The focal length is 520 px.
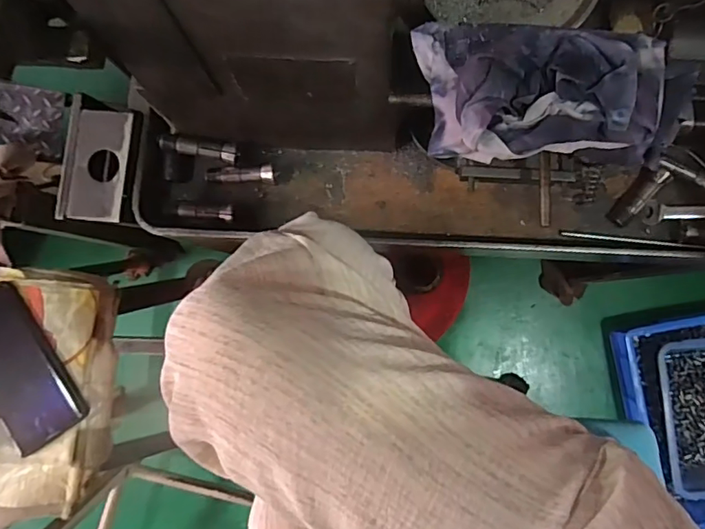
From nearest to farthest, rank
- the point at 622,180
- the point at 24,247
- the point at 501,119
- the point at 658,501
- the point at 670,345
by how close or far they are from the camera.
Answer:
1. the point at 501,119
2. the point at 658,501
3. the point at 622,180
4. the point at 670,345
5. the point at 24,247

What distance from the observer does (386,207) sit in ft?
1.80

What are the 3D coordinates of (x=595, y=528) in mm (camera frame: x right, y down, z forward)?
(150, 161, 314)

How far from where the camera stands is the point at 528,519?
32.0 cm

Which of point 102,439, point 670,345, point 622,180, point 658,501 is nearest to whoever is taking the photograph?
point 658,501

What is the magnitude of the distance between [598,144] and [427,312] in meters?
0.55

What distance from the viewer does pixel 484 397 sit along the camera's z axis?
34.8 centimetres

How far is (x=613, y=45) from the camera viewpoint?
0.30 meters

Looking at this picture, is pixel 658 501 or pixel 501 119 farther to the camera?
pixel 658 501

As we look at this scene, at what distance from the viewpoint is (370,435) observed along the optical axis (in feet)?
1.03

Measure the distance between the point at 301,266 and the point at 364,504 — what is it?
0.16 m

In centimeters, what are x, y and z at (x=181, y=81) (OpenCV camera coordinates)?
(-13.7, -15.1, 43.3)

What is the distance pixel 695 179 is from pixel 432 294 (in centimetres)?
43.2

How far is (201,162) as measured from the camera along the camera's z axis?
0.58m

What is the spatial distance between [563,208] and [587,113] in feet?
0.83

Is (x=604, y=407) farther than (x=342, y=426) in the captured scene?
Yes

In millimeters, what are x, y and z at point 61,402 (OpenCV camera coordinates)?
(-278, 131, 562)

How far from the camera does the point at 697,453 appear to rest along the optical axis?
104.0 centimetres

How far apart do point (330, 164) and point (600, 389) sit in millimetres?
913

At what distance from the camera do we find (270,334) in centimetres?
31.9

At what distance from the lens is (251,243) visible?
42.4cm

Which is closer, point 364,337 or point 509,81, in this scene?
point 509,81

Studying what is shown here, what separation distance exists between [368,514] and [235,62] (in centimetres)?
33.0
